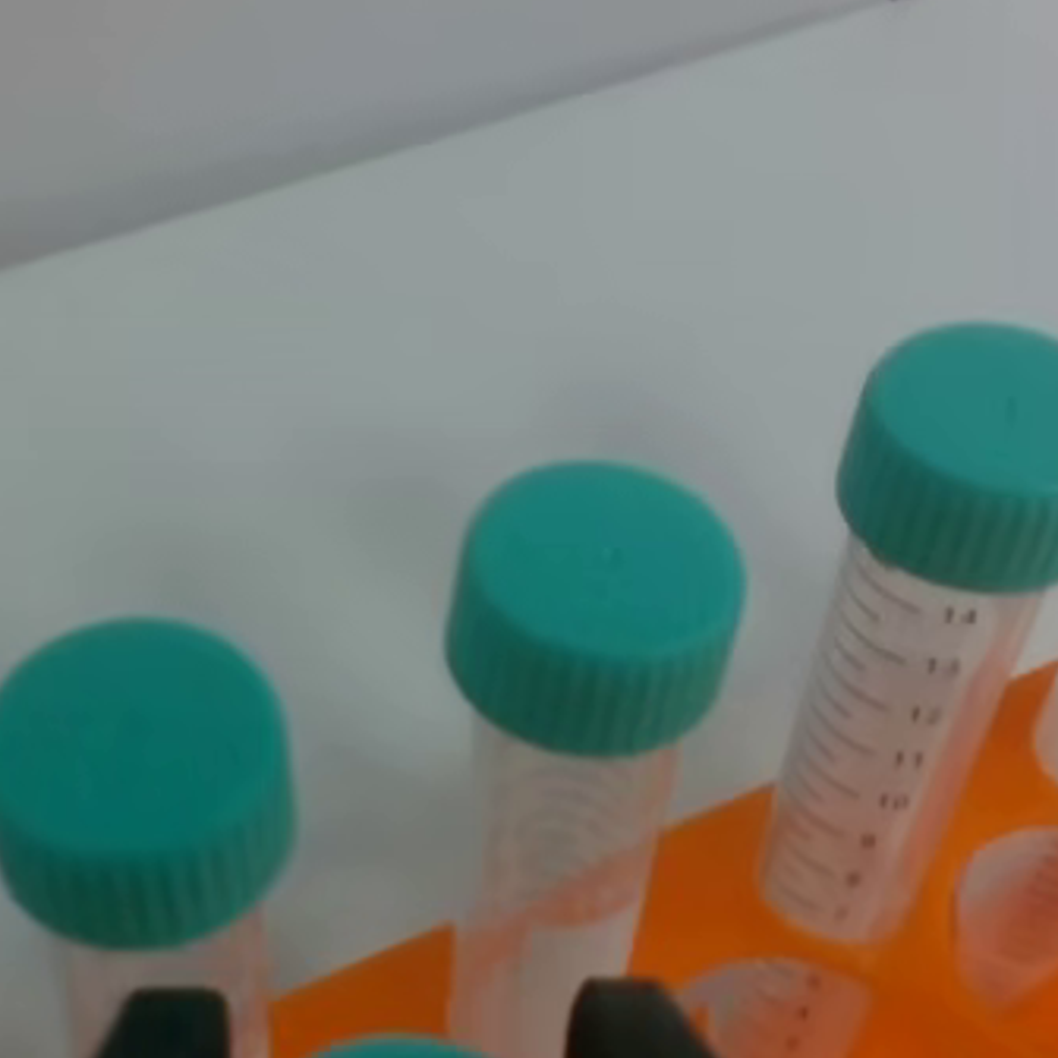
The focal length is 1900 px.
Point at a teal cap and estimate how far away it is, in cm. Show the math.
Location: (130, 760)
Opposite edges: (136, 621), (136, 946)
Apparent size = 946 - 621 = 325 px
Actual size ~ 2.1 cm
Depth = focal length * actual size / apparent size = 1900 * 2.1 / 325 = 12.3 cm
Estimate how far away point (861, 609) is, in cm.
14.7
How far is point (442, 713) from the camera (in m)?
0.265
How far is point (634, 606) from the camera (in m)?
0.121
